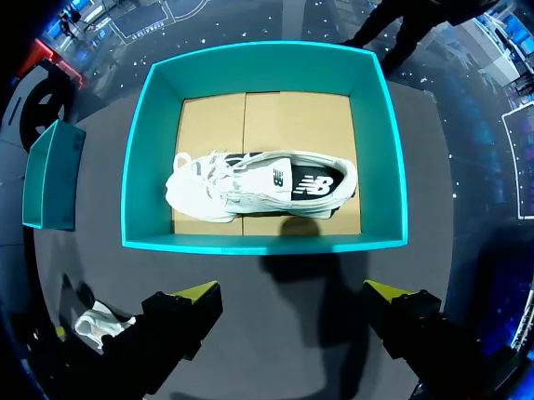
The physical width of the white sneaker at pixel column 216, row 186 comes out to 8 centimeters.
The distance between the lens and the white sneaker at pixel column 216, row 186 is 24 centimeters.
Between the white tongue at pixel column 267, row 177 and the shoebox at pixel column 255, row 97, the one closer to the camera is the white tongue.
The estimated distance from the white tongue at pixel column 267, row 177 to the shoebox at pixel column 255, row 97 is 22 centimeters.
